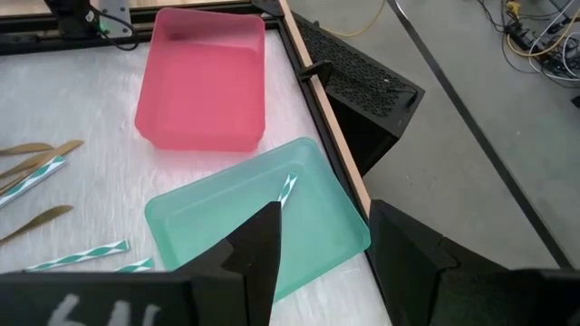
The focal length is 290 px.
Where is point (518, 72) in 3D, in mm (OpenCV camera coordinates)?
(1619, -660, 2094)

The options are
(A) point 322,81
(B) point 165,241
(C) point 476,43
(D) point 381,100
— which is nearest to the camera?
(B) point 165,241

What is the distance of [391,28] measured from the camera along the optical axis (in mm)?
2101

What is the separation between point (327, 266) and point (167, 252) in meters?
0.231

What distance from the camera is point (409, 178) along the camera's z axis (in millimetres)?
1552

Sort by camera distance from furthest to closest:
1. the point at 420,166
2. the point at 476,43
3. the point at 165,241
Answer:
the point at 476,43, the point at 420,166, the point at 165,241

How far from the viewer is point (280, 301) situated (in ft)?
1.358

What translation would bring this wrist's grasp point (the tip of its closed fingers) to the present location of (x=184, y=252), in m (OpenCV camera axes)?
(-0.167, 0.107, 0.310)

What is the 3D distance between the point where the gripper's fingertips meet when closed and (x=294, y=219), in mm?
364

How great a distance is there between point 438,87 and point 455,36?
0.592 metres

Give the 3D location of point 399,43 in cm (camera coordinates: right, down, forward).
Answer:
(73.3, -84.0, 203.6)

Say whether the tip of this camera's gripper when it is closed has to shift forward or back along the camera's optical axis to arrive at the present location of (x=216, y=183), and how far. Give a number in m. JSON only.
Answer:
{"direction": "forward", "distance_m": 0.342}

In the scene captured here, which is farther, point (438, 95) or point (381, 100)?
point (438, 95)

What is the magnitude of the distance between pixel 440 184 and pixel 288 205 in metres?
1.353

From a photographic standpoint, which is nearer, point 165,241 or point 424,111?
point 165,241

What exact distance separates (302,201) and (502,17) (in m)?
2.843

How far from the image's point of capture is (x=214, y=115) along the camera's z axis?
513 mm

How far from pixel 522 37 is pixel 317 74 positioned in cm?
250.6

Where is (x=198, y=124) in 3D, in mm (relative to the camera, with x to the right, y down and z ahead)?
(-163, -68, 500)

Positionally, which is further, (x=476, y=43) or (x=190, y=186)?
(x=476, y=43)

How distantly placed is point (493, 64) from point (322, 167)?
224.5cm

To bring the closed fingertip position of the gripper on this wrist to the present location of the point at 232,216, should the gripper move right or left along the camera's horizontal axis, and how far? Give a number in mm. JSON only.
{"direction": "left", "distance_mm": 104}

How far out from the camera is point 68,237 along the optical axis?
402 mm

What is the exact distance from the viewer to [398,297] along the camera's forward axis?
3.25 inches

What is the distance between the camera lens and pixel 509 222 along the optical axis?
152.4 cm

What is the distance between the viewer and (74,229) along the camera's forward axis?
0.407 meters

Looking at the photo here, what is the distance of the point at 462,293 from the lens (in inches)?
2.21
